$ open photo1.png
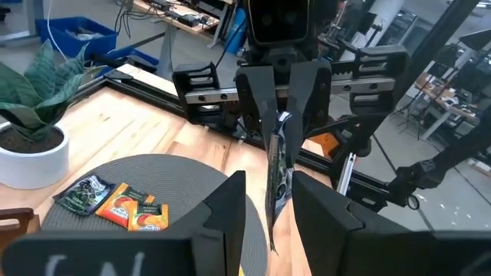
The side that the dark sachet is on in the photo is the left.
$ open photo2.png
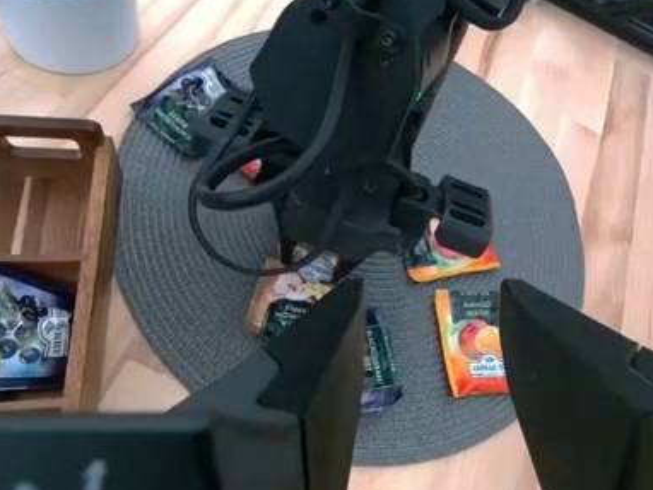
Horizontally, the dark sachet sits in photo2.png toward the left.
